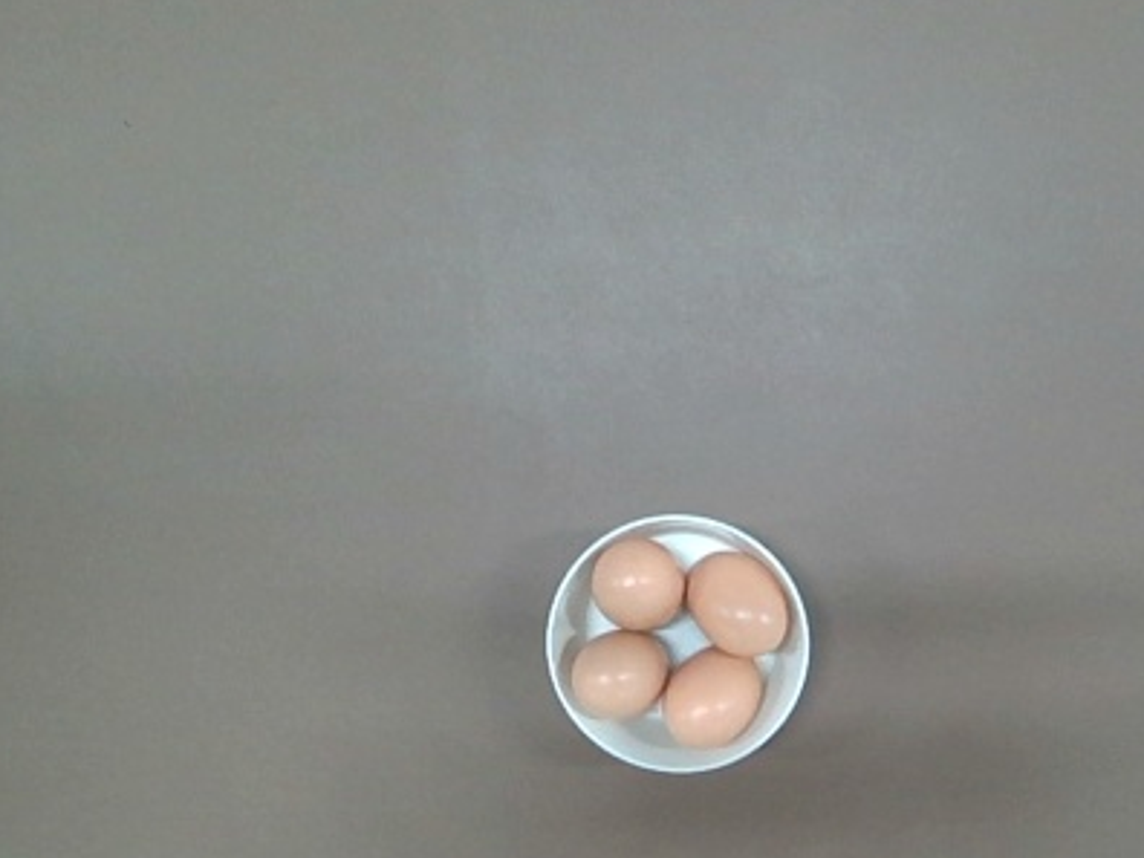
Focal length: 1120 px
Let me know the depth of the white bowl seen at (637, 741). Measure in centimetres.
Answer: About 52.0 cm.
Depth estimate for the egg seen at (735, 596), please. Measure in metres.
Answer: I'd estimate 0.504 m.
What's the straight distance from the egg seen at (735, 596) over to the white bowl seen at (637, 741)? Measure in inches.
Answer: About 3.3 in.
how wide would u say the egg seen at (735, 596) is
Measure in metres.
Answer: 0.047 m
